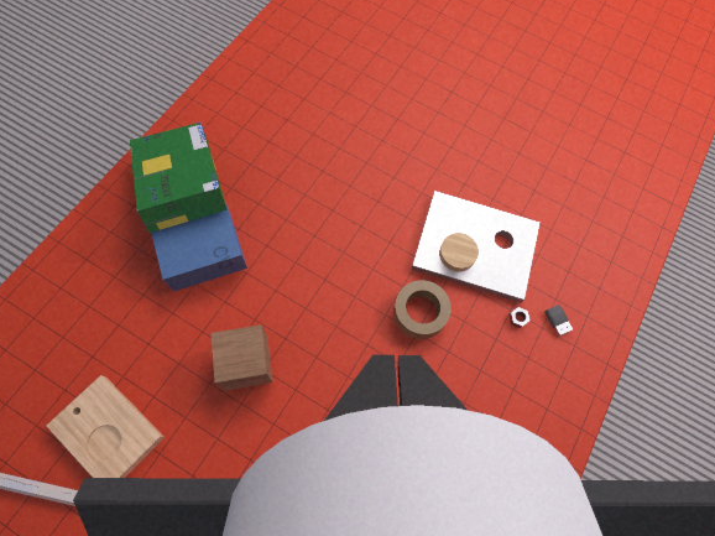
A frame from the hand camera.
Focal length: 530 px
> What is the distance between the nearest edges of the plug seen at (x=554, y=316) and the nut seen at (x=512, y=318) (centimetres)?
1.8
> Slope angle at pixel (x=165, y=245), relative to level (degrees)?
0
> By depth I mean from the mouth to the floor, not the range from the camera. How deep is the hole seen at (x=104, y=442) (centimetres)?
0.4
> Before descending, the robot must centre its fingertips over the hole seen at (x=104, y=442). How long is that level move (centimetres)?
20.6
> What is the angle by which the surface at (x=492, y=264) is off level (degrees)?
0
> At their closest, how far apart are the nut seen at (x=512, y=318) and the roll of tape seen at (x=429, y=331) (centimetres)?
5.9
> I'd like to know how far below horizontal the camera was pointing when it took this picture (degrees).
68
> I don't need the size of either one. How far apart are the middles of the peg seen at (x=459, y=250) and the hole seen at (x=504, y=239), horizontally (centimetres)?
5.0
